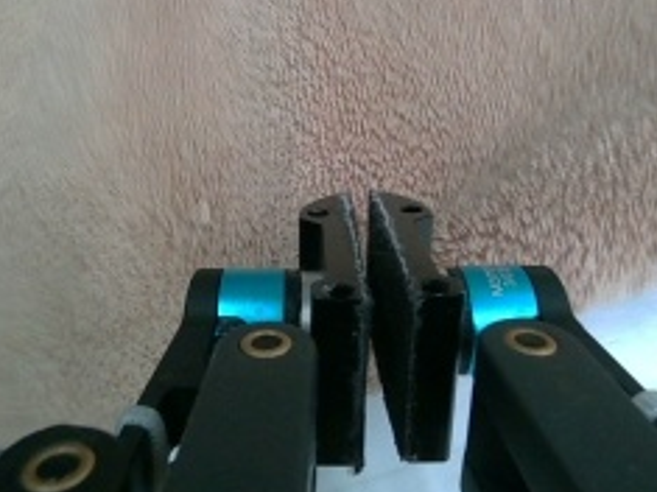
Of point column 538, row 292 and point column 473, row 37, the one nearer the lens is point column 538, row 292.
Point column 468, row 283 and point column 510, row 423 differ in depth, and the closer of them is point column 510, row 423.
Point column 261, row 303 sits 0.084 meters from the camera.
The segment joining point column 510, row 423 and point column 261, row 303 has a length of 0.036 meters.
